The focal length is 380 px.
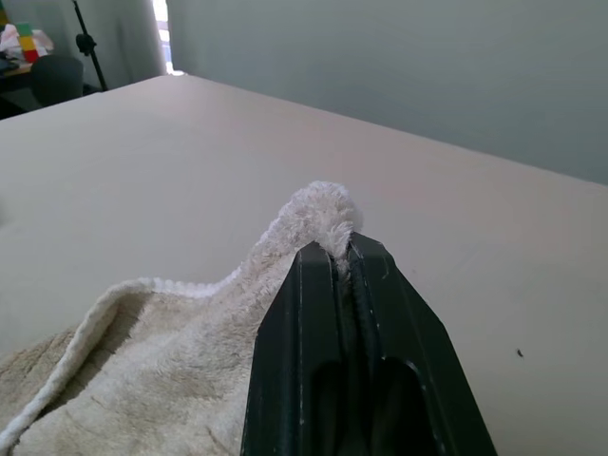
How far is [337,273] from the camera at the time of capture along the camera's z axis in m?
0.083

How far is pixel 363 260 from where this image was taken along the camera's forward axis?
77 mm

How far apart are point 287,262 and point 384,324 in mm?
51

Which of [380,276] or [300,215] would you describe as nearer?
[380,276]

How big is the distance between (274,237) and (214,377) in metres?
0.044

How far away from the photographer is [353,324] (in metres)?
0.071

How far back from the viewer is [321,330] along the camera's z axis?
0.204 feet

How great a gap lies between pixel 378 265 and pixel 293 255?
38 mm

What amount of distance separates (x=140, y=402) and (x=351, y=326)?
0.299 feet

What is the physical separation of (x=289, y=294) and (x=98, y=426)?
0.104m

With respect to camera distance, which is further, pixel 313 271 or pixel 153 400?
pixel 153 400

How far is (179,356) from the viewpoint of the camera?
0.114m

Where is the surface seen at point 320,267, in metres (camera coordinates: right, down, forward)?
(0.004, 0.008, 0.076)

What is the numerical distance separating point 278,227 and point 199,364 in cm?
4.6

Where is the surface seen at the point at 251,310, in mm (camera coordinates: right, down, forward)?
(-14, 25, 113)

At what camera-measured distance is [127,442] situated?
120 millimetres

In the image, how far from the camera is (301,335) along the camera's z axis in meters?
0.062

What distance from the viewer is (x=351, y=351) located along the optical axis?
0.220ft

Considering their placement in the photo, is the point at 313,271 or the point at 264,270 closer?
the point at 313,271

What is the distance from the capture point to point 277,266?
0.113 m

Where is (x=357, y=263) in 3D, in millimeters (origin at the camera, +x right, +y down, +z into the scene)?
(12, 8, 79)
